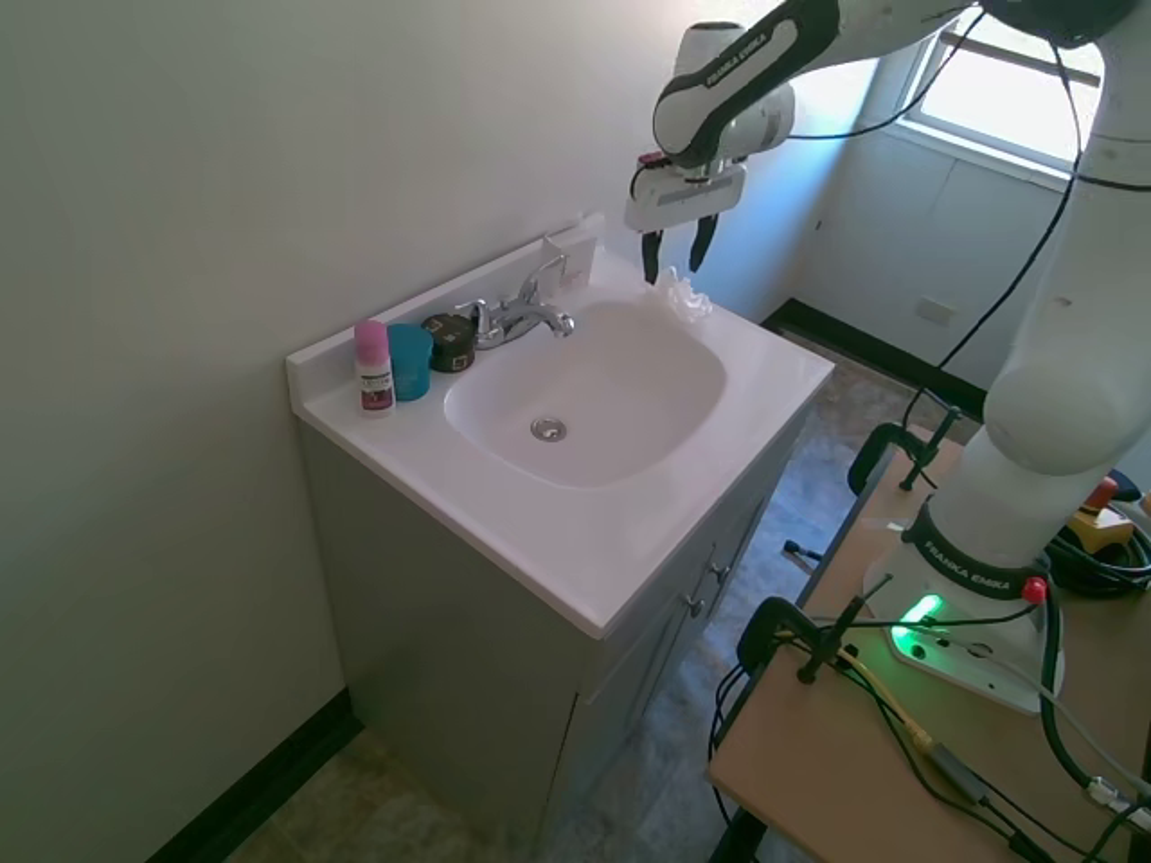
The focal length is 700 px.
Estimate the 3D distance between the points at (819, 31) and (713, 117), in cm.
13.8
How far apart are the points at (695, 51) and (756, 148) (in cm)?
14.0
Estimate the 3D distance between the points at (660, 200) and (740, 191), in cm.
15.1
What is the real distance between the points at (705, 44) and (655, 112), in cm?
11.5
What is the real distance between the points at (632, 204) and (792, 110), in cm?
23.0
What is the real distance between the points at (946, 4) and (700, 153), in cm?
26.8
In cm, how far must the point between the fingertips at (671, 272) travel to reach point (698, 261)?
4.6
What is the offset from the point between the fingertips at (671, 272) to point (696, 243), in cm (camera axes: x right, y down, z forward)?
3.7, -4.2, -1.1
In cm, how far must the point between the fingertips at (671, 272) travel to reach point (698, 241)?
6.0
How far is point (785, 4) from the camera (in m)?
0.662
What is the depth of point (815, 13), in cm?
64.3
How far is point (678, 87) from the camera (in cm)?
78.2
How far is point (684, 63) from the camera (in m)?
0.866
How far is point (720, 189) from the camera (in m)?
1.016
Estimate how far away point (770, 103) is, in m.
0.813
